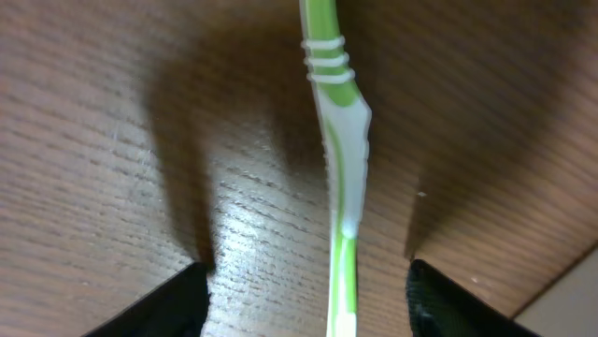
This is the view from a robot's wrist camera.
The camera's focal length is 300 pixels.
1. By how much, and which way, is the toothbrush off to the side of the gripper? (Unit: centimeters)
right: 1.2
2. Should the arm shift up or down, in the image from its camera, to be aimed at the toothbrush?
up
